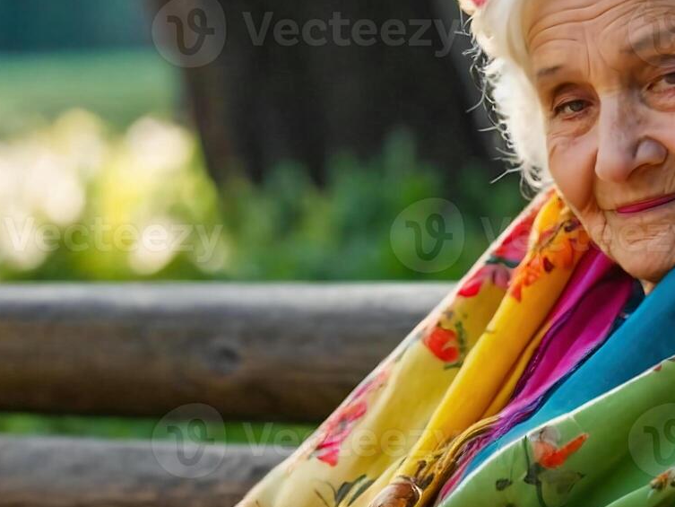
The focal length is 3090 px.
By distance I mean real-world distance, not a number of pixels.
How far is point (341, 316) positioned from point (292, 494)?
133 cm

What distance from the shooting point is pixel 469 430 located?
15.3 ft

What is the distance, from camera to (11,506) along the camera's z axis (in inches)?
273

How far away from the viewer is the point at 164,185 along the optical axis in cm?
1362

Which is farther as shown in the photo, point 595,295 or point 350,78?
point 350,78

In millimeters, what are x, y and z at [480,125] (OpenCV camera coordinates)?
(674, -602, 14527)

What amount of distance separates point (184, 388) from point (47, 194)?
7115 millimetres

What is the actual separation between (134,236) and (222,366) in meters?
5.39

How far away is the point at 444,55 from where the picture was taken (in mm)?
13733

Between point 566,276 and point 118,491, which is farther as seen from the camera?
point 118,491

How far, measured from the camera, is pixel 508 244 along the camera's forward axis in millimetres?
5243

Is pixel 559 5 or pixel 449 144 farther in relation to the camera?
pixel 449 144

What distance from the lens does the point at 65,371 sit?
694cm

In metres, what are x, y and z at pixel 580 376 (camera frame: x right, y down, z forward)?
(0.34, 0.17, 4.37)

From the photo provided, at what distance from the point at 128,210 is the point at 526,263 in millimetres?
8061

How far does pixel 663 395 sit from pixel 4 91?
6755cm

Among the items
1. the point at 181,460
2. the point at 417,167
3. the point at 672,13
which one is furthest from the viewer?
the point at 417,167

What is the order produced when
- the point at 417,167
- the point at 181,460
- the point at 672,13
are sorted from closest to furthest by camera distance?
1. the point at 672,13
2. the point at 181,460
3. the point at 417,167

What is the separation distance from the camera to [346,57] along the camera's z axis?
13.5 m

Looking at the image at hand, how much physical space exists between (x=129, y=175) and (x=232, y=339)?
7979 mm

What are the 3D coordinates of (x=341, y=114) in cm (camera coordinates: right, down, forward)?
(2, -61, 1361)

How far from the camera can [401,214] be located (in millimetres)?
11225

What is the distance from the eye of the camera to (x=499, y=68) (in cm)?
521
